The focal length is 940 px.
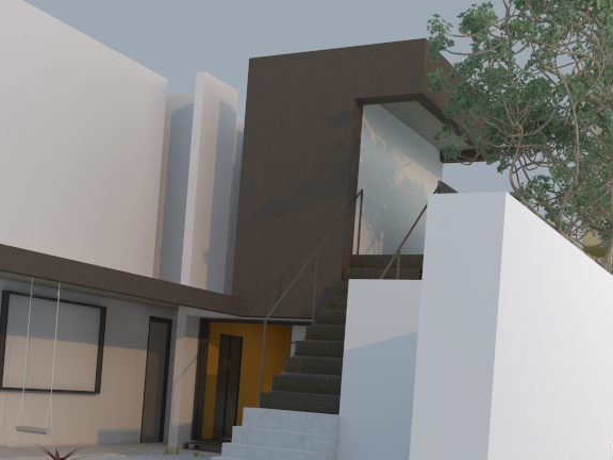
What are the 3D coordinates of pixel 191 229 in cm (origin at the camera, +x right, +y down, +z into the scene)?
(-177, 0, 1459)

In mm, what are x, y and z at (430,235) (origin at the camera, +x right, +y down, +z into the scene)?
(754, 38, 5767)

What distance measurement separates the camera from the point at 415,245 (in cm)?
1533

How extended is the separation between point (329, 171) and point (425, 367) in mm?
7835

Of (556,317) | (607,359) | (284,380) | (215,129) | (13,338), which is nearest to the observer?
(556,317)

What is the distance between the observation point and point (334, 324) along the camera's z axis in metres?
12.0

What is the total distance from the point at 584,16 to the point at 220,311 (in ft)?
20.2

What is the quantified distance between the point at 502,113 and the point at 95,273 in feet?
16.7

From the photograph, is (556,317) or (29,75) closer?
(556,317)

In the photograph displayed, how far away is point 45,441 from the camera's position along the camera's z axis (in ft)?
41.7

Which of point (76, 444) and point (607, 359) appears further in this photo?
point (76, 444)

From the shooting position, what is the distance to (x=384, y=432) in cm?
992

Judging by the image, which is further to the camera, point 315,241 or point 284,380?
point 315,241

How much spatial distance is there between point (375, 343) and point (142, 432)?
19.5 ft

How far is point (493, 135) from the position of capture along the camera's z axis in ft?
38.9

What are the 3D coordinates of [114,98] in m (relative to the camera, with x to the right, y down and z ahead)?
(-2.83, -1.91, 14.31)

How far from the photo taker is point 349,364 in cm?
1026

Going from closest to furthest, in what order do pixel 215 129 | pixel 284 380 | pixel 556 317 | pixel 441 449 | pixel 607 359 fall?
pixel 441 449 → pixel 556 317 → pixel 607 359 → pixel 284 380 → pixel 215 129

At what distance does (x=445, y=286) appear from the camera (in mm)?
5658

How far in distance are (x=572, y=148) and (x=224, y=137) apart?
566 centimetres

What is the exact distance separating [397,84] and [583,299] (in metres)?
6.07

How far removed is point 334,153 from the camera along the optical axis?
523 inches

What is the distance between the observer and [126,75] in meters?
14.6
